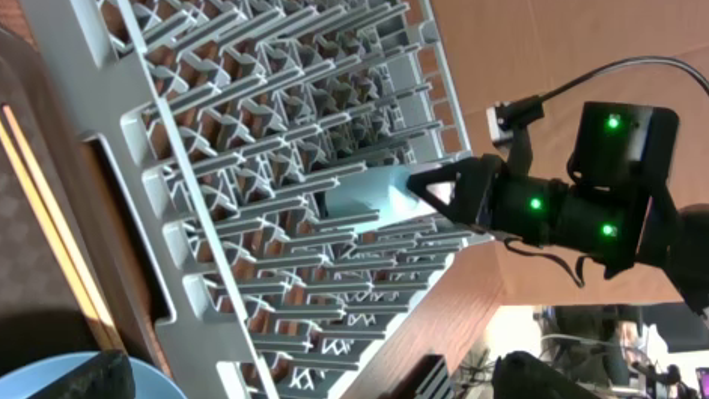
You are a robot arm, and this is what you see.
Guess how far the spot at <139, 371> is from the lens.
31.8 cm
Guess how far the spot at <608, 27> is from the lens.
81.8 cm
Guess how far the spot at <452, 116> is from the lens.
71.2 cm
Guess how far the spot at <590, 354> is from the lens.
314.5 cm
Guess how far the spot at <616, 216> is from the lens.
39.8 cm
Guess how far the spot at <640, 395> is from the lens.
229.4 cm
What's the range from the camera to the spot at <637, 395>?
231.0 cm
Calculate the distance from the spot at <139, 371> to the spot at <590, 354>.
336.5 cm
